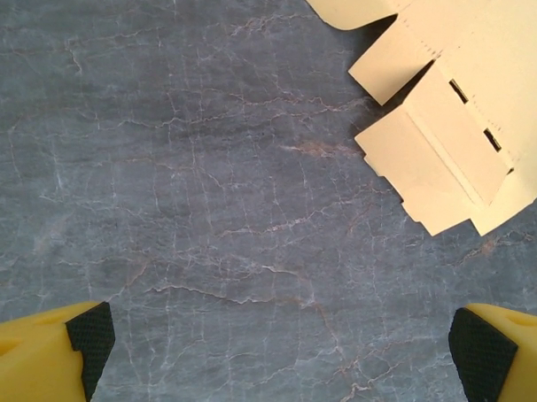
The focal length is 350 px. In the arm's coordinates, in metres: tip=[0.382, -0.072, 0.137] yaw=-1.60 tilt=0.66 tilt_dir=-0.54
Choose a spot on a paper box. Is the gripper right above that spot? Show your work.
Paper box: at (471, 147)
Where the gripper would land: (212, 270)
Offset right in the image ≈ 0.168 m
Offset up in the image ≈ 0.078 m
Image right, in the arm's axes = (cos(yaw), sin(yaw)) = (cos(-1.60), sin(-1.60)) = (-0.029, -1.000)
Image up, in the arm's axes = (-sin(yaw), cos(yaw)) = (1.000, -0.029)
Move = offset right × image right + offset up × image up = 0.168 × (-0.029, -1.000) + 0.078 × (1.000, -0.029) = (0.073, -0.170) m
Target = tip + move = (0.382, -0.072) + (0.073, -0.170) = (0.455, -0.242) m
Length of the move = √(0.073² + (-0.170)²) = 0.185 m
Lined up (within 0.02 m)? 0.185 ≥ 0.02, so no
